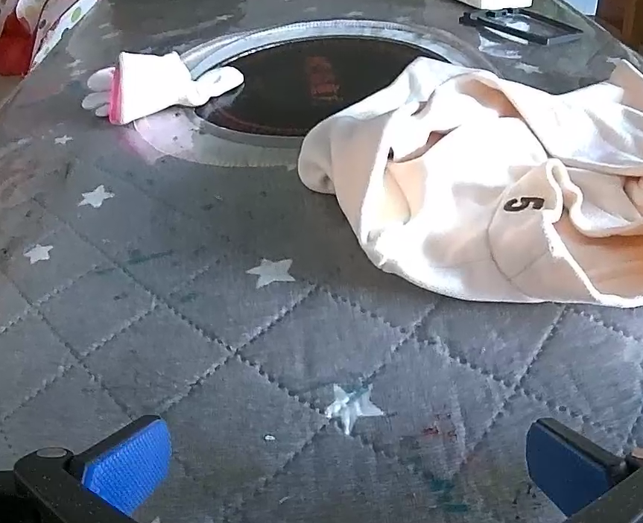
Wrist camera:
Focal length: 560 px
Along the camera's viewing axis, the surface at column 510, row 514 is 0.17 metres out.
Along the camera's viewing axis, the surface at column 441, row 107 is 0.30 metres out.
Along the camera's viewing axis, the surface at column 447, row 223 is 0.26 metres out.
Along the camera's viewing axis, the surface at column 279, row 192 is 0.33 metres out.
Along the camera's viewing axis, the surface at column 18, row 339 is 0.25 metres out.
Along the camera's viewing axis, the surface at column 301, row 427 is 0.21 metres out.
